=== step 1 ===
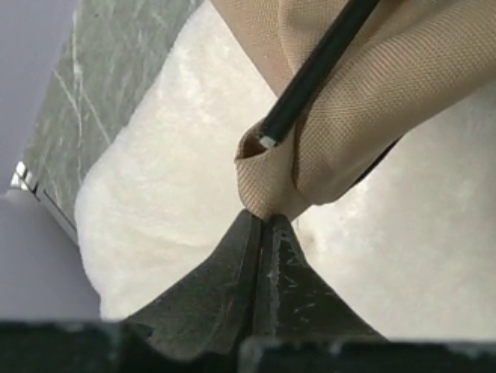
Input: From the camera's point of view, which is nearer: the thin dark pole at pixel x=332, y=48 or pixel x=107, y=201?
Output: the thin dark pole at pixel x=332, y=48
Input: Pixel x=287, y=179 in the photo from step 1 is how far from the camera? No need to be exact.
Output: 14 centimetres
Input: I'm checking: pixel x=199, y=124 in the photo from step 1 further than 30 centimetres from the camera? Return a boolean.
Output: true
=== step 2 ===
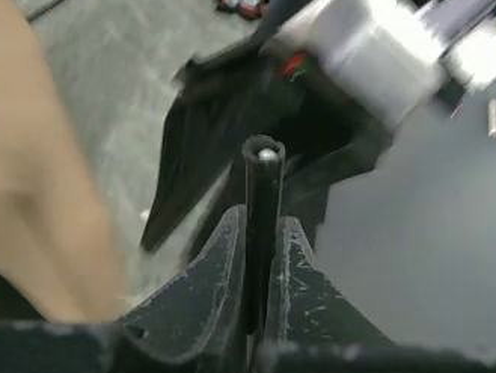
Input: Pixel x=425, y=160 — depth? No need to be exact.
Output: 82 centimetres
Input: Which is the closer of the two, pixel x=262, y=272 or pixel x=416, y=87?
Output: pixel x=262, y=272
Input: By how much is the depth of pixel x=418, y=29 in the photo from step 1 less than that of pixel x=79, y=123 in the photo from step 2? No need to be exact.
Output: 48 centimetres
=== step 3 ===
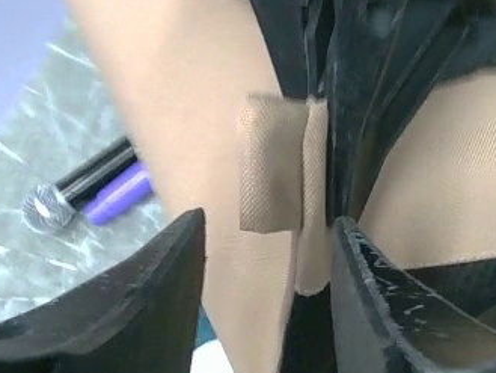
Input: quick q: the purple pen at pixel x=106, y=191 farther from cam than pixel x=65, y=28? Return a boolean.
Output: false
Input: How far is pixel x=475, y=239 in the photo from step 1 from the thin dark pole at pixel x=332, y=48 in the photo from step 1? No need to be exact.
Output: 13 centimetres
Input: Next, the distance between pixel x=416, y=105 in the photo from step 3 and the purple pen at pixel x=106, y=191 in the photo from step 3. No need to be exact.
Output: 49 centimetres
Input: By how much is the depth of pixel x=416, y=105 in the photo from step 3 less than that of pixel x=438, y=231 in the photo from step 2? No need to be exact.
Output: 59 centimetres
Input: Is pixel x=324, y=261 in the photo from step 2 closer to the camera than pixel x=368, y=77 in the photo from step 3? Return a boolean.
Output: false
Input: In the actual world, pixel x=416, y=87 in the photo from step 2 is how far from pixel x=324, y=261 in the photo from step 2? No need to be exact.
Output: 47 centimetres
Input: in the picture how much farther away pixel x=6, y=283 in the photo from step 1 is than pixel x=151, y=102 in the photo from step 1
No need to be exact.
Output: 18 centimetres
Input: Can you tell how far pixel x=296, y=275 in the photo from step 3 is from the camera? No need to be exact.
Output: 17 centimetres
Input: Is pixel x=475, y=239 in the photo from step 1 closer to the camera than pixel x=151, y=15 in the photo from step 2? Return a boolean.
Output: true
